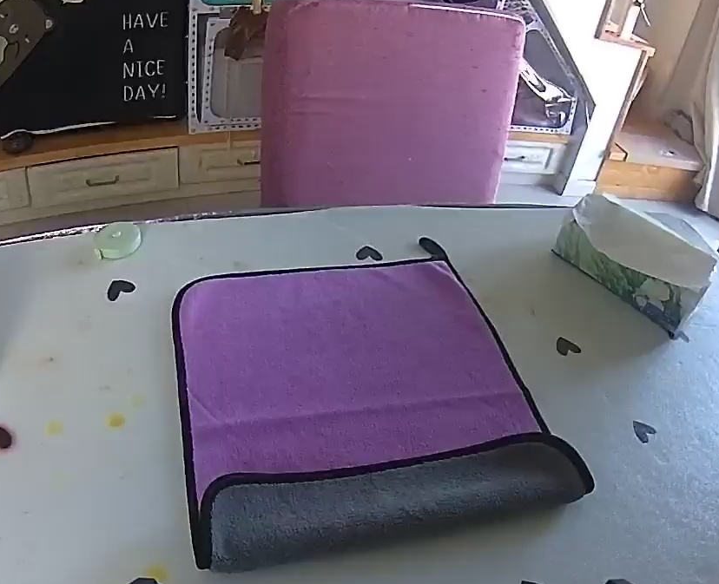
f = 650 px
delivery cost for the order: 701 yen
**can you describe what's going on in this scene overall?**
a two-sided cloth with dark edging lies partly folded over on a pale table decorated with little dark hearts. a tissue pack and a small round green item sit near the far side of the table. behind it there's a chair, some drawers and a black board with white writing.

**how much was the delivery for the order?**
the delivery cost 701 yen.

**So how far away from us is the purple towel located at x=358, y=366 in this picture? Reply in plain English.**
The distance between the camera and the purple towel located at x=358, y=366 comes out to 0.55 m.

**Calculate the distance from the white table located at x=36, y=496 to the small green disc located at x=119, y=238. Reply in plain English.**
The small green disc located at x=119, y=238 lies at a distance from the white table located at x=36, y=496 of about 0.31 m.

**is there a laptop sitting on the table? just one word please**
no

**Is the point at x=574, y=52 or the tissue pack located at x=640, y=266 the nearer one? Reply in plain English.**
Between the point at x=574, y=52 and the tissue pack located at x=640, y=266, the one closer to the camera is the tissue pack located at x=640, y=266.

